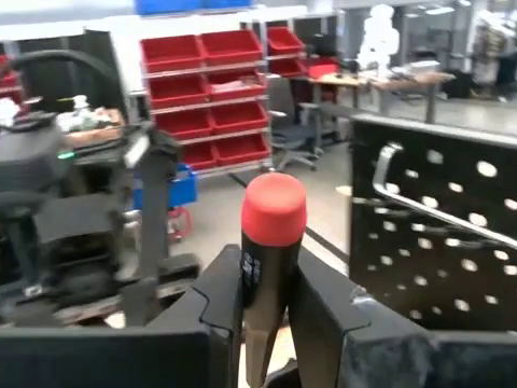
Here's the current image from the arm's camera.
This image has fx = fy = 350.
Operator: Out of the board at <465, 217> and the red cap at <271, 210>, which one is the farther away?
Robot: The board
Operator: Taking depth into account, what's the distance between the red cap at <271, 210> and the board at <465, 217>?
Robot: Around 144 mm
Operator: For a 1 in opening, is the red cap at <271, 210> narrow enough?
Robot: Yes
